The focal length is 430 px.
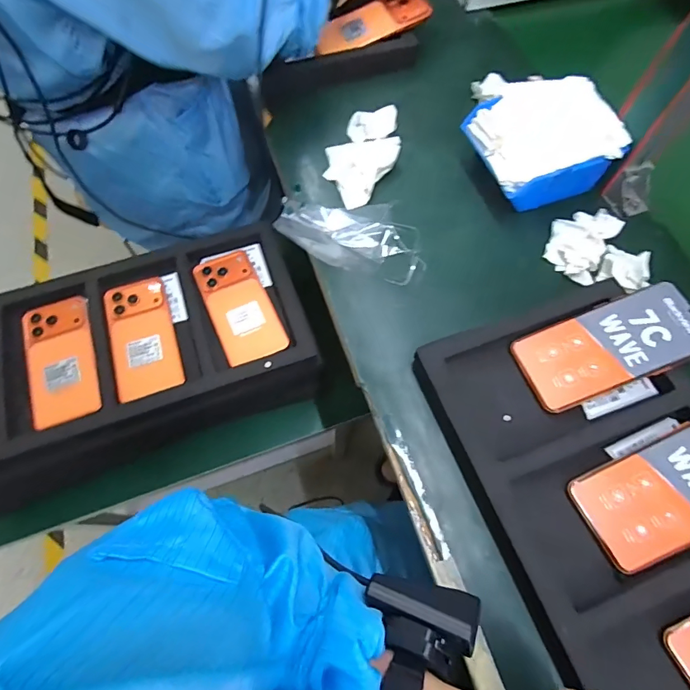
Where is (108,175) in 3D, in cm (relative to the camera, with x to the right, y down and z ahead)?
(-37.2, -26.7, 67.3)

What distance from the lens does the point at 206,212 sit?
77.8 cm

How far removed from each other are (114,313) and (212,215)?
31.6 centimetres

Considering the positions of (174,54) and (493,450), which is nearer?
(493,450)

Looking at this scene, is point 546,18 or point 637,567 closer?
point 637,567

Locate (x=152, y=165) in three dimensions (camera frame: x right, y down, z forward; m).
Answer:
(-0.303, -0.283, 0.674)

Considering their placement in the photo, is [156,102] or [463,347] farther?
[156,102]

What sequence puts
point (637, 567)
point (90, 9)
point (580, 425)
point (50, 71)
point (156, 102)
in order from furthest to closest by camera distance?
point (156, 102) → point (50, 71) → point (90, 9) → point (580, 425) → point (637, 567)

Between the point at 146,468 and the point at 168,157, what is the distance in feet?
1.594

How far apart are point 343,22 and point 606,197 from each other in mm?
418

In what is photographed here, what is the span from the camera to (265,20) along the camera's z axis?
471 mm

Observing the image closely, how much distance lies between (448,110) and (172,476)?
0.678 meters

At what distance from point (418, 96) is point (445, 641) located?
58.5cm

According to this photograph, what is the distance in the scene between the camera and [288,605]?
0.901 ft

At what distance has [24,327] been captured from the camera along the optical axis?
53.1 cm

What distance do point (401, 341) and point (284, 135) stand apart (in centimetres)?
31.9

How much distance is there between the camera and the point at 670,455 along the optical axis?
36.5 centimetres

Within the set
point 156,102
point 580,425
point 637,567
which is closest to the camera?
point 637,567

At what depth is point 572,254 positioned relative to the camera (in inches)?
18.13

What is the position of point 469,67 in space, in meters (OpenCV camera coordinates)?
(0.168, -0.375, 0.579)

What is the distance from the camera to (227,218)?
0.802 m

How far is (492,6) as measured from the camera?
0.636 m

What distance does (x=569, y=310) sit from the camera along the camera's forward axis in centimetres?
42.3
